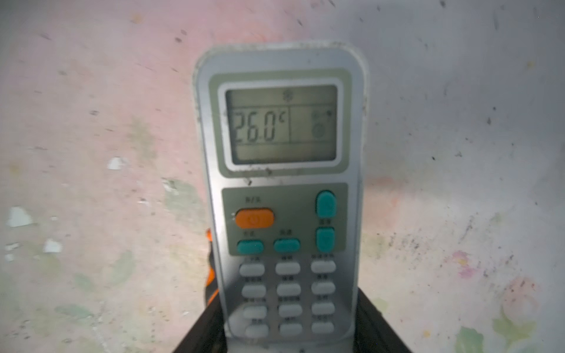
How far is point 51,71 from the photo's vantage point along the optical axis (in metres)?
0.16

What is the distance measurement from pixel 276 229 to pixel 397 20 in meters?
0.18

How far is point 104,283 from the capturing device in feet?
0.59

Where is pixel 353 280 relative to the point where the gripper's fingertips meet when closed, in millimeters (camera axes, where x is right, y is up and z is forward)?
(24, 20, -25)

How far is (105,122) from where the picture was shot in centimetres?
16.1

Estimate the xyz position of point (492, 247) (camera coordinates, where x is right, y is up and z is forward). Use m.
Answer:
(0.179, -0.051, 0.174)

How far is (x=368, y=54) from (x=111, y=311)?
12.05 inches

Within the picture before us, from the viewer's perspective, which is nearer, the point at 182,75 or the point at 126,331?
the point at 182,75

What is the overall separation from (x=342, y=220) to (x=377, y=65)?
0.465 ft

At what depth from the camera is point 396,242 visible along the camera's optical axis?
0.17 meters

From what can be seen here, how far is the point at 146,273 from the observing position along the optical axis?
7.07 inches

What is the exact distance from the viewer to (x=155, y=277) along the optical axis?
18.0cm

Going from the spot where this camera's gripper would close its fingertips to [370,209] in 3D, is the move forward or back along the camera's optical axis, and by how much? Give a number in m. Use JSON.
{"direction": "forward", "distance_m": 0.075}

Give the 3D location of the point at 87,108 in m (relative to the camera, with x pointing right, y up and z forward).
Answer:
(-0.160, 0.057, 0.159)

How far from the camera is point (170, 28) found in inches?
5.93

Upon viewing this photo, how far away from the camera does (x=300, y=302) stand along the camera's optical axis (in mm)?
70

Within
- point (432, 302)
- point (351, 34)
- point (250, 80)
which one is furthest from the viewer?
point (432, 302)

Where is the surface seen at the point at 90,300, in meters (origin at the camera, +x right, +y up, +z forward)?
(-0.183, -0.099, 0.184)

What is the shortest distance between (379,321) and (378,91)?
147 millimetres

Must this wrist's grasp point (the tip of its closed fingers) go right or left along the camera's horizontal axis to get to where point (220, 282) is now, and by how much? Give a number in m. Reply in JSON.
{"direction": "left", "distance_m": 0.022}

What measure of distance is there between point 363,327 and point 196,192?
0.15m

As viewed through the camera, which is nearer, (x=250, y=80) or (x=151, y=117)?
(x=250, y=80)

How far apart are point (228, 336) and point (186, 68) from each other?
0.554 ft

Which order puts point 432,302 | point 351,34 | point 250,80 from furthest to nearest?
point 432,302 → point 351,34 → point 250,80

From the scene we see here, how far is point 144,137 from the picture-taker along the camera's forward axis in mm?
162

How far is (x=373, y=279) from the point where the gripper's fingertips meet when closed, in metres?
0.12
